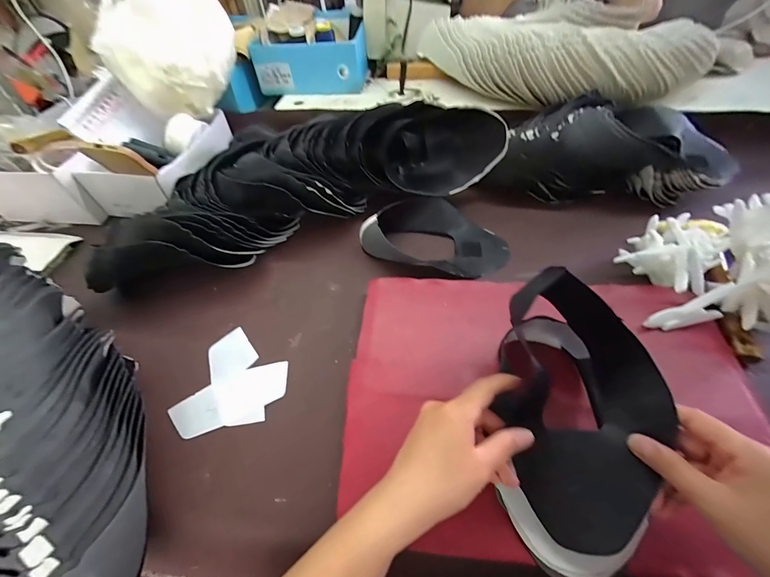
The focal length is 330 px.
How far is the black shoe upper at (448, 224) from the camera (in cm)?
52.1
